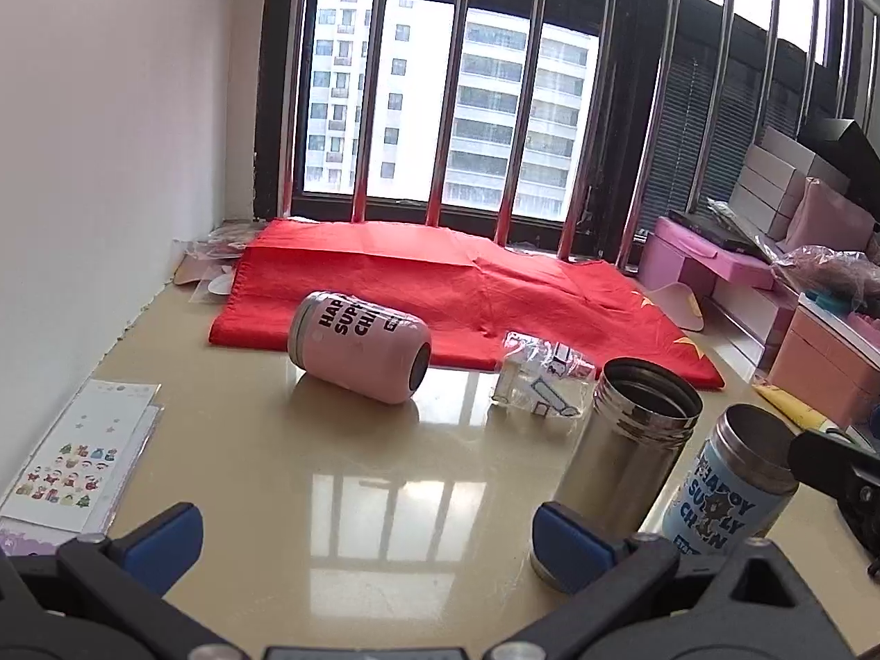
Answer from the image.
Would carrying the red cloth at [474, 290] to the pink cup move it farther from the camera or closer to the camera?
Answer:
closer
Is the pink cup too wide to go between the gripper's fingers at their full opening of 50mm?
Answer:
yes
